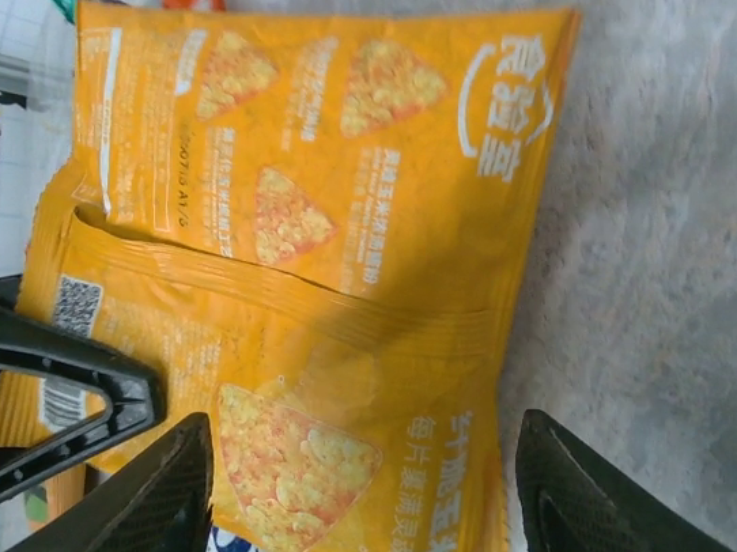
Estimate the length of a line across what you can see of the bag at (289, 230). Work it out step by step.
True size ~ 12.2 cm
Edge pixels: (249, 539), (317, 20)
Apparent size = sqrt((317 - 249)**2 + (539 - 20)**2) = 523 px
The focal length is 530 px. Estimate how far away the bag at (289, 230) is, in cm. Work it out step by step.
Distance from the camera = focal length * true size / apparent size = 530 * 12.2 / 523 = 12.4 cm
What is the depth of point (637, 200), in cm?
10.5
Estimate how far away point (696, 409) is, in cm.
9.4
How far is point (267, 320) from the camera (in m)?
0.12
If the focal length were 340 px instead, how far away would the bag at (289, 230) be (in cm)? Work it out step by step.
Distance from the camera = focal length * true size / apparent size = 340 * 12.2 / 523 = 7.9 cm
